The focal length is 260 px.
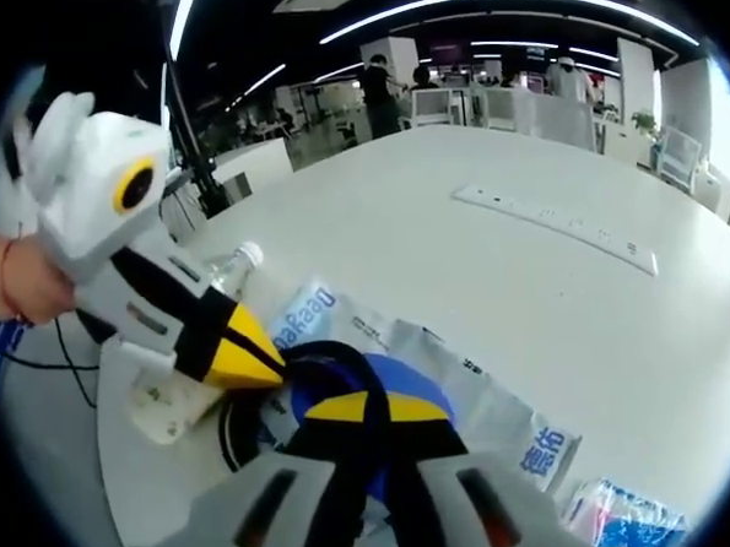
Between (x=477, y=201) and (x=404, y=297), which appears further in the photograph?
(x=477, y=201)

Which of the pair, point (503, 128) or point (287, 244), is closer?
point (287, 244)

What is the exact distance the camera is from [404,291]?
215 millimetres

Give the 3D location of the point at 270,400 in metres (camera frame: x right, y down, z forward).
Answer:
(-0.064, 0.084, 0.149)

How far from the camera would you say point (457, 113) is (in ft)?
9.261

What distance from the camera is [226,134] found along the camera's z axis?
4.082 meters

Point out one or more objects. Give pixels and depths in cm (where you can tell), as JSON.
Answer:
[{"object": "table", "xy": [560, 226], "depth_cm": 23.9}, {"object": "blue packet", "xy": [625, 519]}, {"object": "pack", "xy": [511, 417], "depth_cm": 10.6}]

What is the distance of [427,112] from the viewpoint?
7.292 ft

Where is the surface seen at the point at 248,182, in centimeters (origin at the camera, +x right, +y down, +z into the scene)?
(-87.8, -69.1, 171.1)

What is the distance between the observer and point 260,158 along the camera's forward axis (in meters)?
1.689

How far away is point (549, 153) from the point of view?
45.8 cm

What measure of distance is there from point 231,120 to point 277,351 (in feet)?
18.525

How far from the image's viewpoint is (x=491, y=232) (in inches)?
10.00

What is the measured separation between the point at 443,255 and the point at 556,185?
0.284 m

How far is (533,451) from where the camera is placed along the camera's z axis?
0.275 feet

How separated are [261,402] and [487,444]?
140mm

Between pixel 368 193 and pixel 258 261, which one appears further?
pixel 368 193
